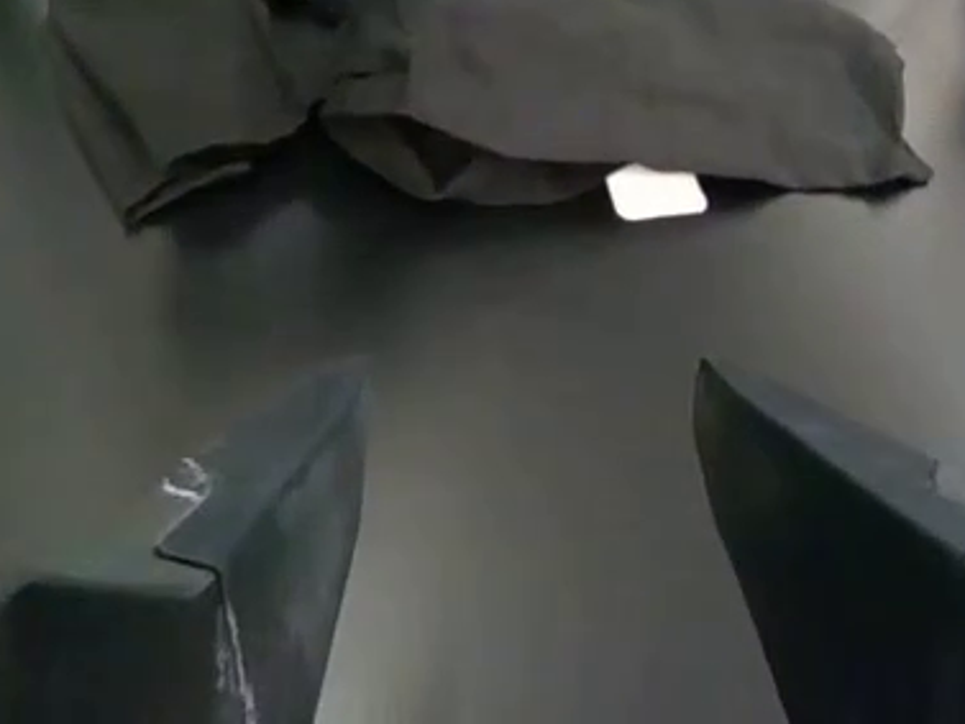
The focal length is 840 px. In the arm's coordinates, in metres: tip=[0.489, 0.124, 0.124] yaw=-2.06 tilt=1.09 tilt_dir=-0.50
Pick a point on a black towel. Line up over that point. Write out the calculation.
Black towel: pixel (502, 60)
Where the gripper would land: (505, 671)
Error right in the picture ~ 0.002 m
Error up in the picture ~ 0.183 m
Picture right, in the arm's axes = (cos(yaw), sin(yaw)) = (cos(-2.06), sin(-2.06)) = (-0.470, -0.883)
Picture up, in the arm's axes = (-sin(yaw), cos(yaw)) = (0.883, -0.470)
Move = error right * picture right + error up * picture up = 0.002 * (-0.470, -0.883) + 0.183 * (0.883, -0.470) = (0.161, -0.088) m
Goal = tip + move = (0.489, 0.124) + (0.161, -0.088) = (0.650, 0.036) m
Length of the move = sqrt(0.161**2 + (-0.088)**2) = 0.183 m
Already lined up (within 0.02 m)? 0.183 >= 0.02, so no
